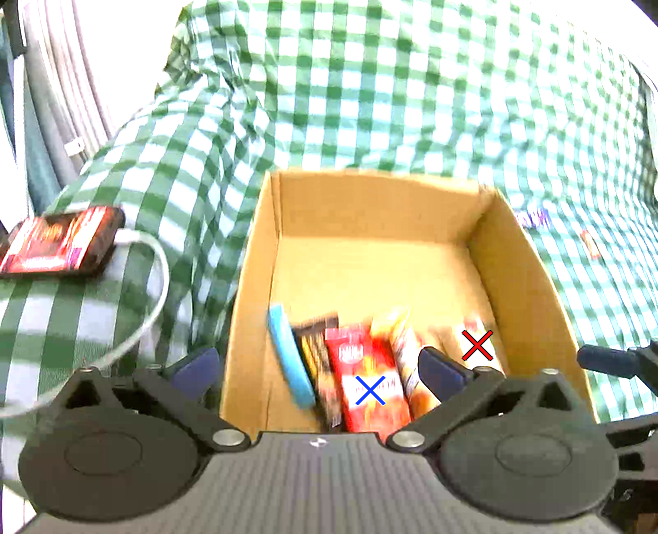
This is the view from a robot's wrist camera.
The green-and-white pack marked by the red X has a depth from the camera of 0.265 metres.
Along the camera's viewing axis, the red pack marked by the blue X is 0.240 metres out.
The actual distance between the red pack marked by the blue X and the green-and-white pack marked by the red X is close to 0.117 metres.
